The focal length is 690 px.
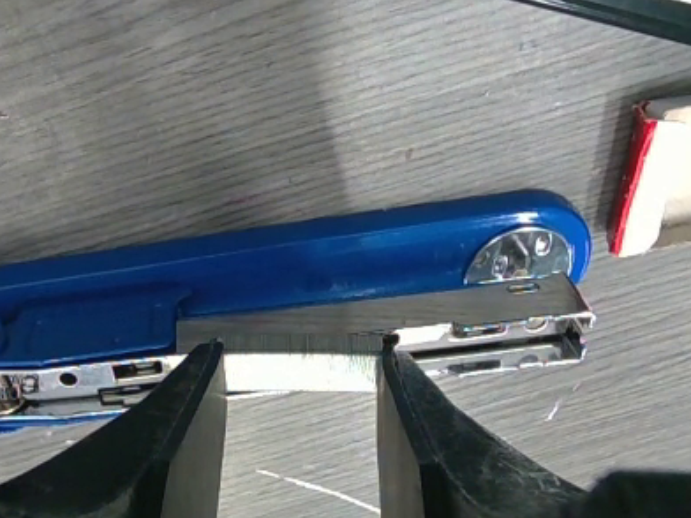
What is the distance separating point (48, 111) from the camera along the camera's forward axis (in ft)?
0.463

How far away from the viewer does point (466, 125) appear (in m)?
0.163

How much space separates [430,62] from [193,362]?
0.081 meters

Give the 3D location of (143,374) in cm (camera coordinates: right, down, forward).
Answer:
(-4.5, 2.6, 15.3)

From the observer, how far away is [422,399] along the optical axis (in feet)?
0.362

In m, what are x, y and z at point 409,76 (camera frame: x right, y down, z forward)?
(0.014, -0.040, 0.153)

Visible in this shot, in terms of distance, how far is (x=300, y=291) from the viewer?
0.545 ft

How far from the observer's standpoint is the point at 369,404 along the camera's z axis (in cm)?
21.1

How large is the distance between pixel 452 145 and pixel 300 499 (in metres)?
0.134

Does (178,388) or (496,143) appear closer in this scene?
(178,388)

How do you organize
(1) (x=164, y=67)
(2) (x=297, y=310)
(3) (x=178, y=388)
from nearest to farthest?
1. (3) (x=178, y=388)
2. (1) (x=164, y=67)
3. (2) (x=297, y=310)

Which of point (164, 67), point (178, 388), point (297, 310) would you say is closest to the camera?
point (178, 388)

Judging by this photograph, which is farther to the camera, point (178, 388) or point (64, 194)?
point (64, 194)

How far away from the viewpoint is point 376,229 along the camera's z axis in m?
0.164

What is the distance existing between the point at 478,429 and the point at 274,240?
0.257ft

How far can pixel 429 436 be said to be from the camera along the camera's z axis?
0.311 ft

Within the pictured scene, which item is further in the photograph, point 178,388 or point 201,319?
point 201,319

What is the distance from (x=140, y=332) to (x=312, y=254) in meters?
0.043

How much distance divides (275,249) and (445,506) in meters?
0.097

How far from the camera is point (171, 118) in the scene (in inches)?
5.81

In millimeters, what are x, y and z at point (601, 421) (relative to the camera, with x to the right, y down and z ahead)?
(87, 55, 238)

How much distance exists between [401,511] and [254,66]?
0.305 ft

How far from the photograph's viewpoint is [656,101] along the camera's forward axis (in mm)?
165
